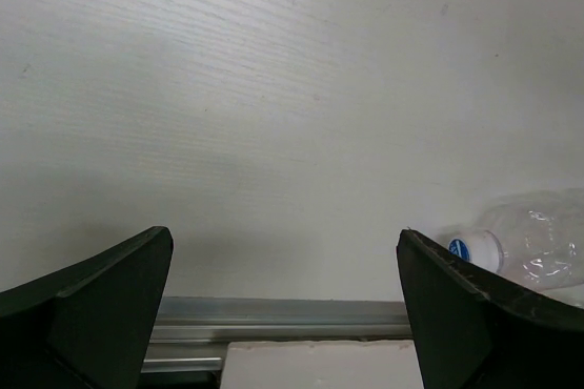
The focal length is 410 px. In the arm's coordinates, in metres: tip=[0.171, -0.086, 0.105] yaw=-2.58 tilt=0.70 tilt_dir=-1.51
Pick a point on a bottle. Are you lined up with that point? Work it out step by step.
Bottle: at (572, 237)
Going straight down, the gripper lands at: (226, 176)
Error right in the image ≈ 0.291 m
Error up in the image ≈ -0.079 m
Image right, in the arm's axes = (cos(yaw), sin(yaw)) = (cos(-2.58), sin(-2.58)) = (-0.846, -0.533)
Image up, in the arm's axes = (-sin(yaw), cos(yaw)) = (0.533, -0.846)
Move = error right · image right + error up · image up = 0.291 · (-0.846, -0.533) + (-0.079) · (0.533, -0.846) = (-0.288, -0.088) m
Goal = tip + move = (0.171, -0.086) + (-0.288, -0.088) = (-0.117, -0.174) m
Distance to move = √((-0.288)² + (-0.088)²) = 0.301 m
Lined up (within 0.02 m)? 0.301 ≥ 0.02, so no
